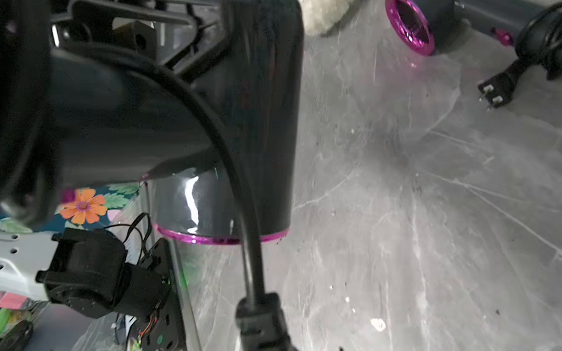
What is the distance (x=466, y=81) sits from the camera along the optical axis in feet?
1.053

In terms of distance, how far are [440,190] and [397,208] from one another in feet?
0.134

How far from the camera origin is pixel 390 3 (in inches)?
14.26

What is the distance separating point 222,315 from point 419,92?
0.337 m

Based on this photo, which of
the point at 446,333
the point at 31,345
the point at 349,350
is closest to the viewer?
the point at 446,333

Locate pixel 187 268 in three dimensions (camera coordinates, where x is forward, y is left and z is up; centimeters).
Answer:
(46.8, 14.1, -13.4)

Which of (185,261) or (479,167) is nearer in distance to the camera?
(479,167)

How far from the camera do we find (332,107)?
1.428 ft

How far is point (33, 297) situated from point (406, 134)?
0.465 m

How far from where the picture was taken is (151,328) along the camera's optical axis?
42.8 cm

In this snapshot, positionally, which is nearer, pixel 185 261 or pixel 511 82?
pixel 511 82

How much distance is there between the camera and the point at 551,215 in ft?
0.721

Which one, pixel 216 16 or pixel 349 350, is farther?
pixel 349 350

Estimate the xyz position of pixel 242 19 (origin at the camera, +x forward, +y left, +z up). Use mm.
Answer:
(141, 16, 63)

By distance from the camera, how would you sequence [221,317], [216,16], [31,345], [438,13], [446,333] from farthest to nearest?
[31,345] → [221,317] → [438,13] → [446,333] → [216,16]

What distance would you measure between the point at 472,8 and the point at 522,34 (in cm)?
6.2

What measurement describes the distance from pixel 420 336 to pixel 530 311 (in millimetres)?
75

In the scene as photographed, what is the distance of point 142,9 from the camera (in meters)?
0.140

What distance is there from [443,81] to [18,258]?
1.653ft

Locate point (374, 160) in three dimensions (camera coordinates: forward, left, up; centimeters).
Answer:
(34.5, -10.4, 1.4)

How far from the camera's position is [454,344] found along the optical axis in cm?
21.7

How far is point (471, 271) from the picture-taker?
0.233 meters

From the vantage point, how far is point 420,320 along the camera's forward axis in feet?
0.781
